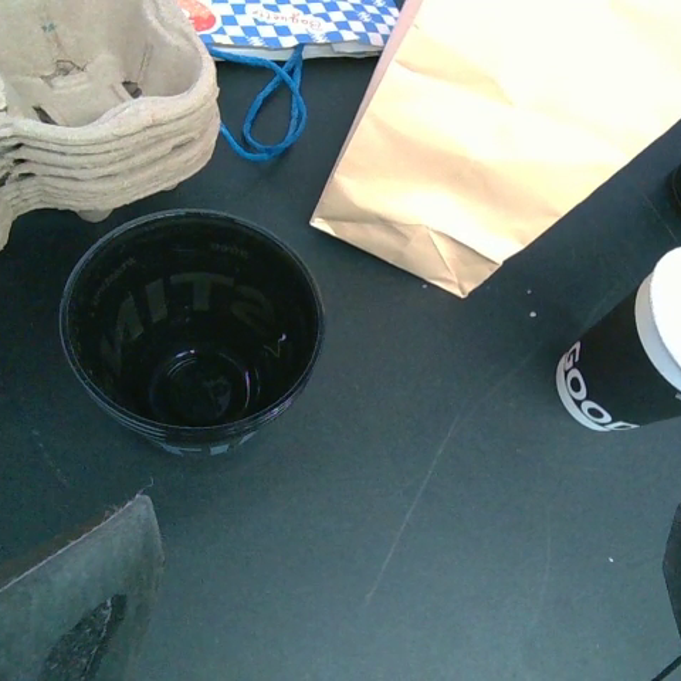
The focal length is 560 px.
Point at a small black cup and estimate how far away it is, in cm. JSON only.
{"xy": [190, 334], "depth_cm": 27.6}
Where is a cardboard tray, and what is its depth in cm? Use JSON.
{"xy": [70, 114], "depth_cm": 27.7}
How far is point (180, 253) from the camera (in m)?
0.226
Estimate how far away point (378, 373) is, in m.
0.329
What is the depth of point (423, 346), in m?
0.346
